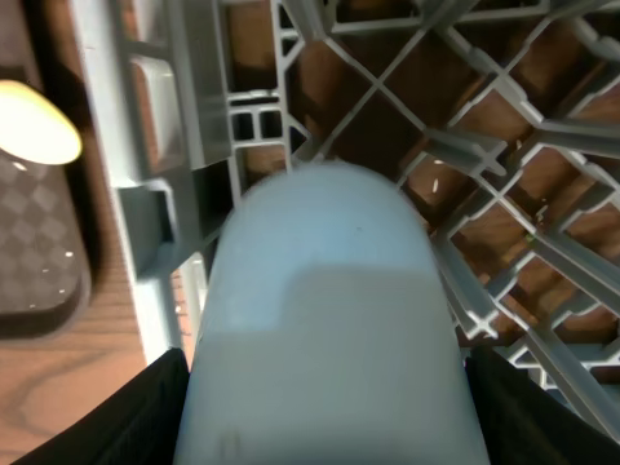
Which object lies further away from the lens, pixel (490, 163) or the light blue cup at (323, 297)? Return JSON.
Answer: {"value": "pixel (490, 163)"}
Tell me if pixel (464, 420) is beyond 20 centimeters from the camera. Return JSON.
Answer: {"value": false}
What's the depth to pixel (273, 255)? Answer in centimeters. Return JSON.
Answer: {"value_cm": 8.9}
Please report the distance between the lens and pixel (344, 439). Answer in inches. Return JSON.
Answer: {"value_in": 2.6}
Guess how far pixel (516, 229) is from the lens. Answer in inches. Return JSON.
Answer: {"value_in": 8.5}
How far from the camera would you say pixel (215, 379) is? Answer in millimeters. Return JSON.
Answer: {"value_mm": 77}
